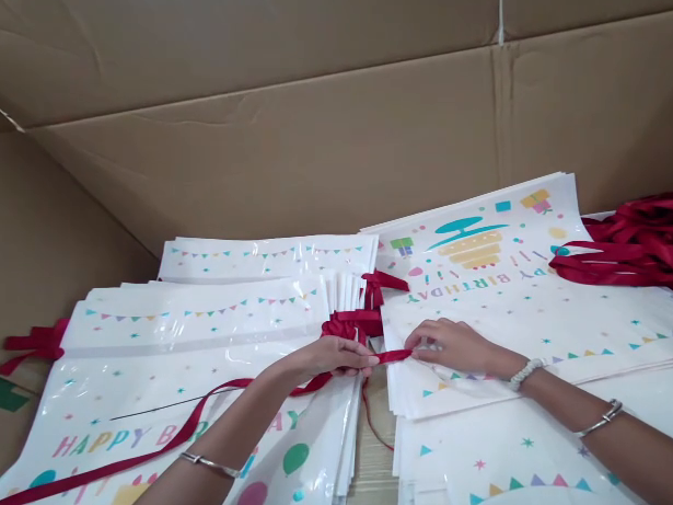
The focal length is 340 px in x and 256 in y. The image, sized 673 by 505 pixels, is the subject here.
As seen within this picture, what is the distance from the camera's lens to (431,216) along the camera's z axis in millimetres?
638

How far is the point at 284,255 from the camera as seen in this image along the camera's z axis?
26.40 inches

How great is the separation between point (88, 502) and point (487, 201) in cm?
75.2

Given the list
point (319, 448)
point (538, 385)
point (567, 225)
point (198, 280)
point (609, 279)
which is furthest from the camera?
point (198, 280)

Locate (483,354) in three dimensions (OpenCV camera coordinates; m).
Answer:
(0.161, 0.149, 0.343)

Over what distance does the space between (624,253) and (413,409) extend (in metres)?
0.453

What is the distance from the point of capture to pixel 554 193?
1.827 ft

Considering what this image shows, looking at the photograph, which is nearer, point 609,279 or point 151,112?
point 609,279

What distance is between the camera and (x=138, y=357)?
1.917 feet

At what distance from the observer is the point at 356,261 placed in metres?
0.602

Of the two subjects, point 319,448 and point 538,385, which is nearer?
point 538,385

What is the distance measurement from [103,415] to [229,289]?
275 mm

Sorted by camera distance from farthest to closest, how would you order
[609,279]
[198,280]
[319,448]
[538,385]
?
[198,280] > [609,279] > [319,448] > [538,385]

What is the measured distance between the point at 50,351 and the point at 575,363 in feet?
2.331

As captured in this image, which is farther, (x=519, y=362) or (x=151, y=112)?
(x=151, y=112)

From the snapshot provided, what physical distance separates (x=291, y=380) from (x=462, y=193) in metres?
0.490

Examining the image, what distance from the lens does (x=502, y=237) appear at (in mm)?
615

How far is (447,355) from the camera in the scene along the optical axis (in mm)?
370

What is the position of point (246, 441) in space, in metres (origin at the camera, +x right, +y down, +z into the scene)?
(-0.085, 0.244, 0.338)

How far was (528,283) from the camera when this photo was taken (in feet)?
1.660

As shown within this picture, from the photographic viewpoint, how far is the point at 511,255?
1.945 ft

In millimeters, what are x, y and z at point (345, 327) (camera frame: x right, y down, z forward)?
(15, 148, 504)

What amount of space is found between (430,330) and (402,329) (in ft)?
0.296
